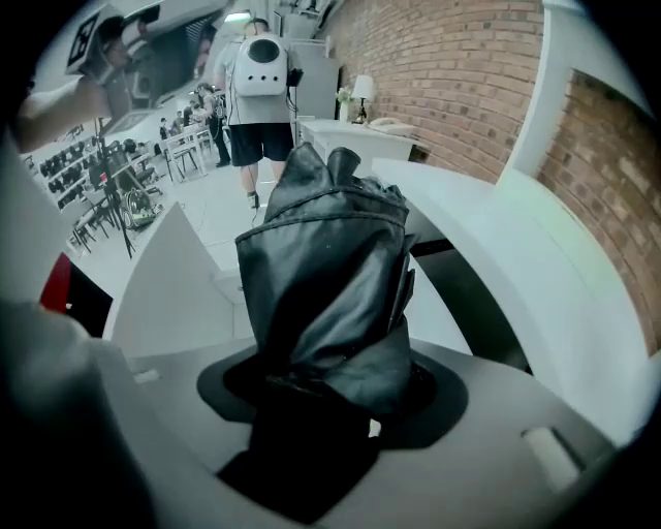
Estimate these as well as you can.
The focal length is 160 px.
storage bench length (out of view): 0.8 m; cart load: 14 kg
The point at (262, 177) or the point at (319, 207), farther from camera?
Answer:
point at (262, 177)
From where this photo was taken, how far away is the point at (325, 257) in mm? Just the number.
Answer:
66
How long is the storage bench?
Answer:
0.8 m
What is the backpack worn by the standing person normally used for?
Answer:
It is used for carrying belongings on a person's back.
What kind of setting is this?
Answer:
A large, busy indoor room
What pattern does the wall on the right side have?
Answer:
Reddish-brown brickwork
